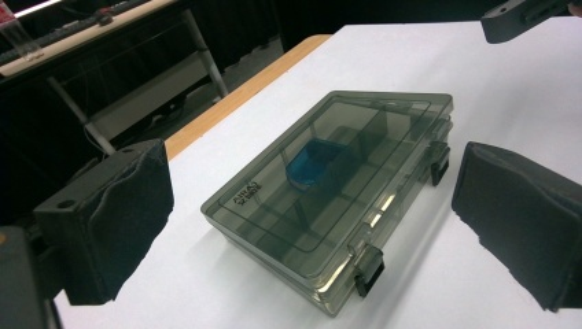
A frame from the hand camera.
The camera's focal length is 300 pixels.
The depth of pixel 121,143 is 76.1 inches.
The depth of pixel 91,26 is 44.8 inches.
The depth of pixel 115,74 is 64.8 inches.
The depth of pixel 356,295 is 8.4 inches.
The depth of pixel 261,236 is 8.4 inches.
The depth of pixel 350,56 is 20.2 inches.
